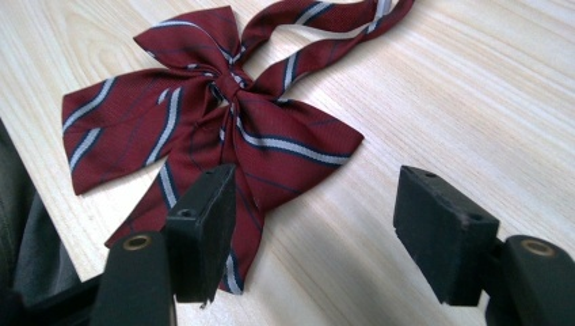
the depth at pixel (403, 82) in mm? A rough figure will do. Digits only. -> 148
How long would a straight line from pixel (297, 171) to pixel (269, 91) be in mm? A rough figure will do. Digits only. -> 46
How far does pixel (525, 120) sit from pixel (238, 78) in mm? A rough figure will do. Digits only. -> 135
How far does the camera sit from pixel (316, 232) in mm? A rough figure will do. Digits only. -> 127
Next, the distance between pixel (316, 232) and pixel (403, 82). In mm, please. A rough figure will do. Digits only. -> 87
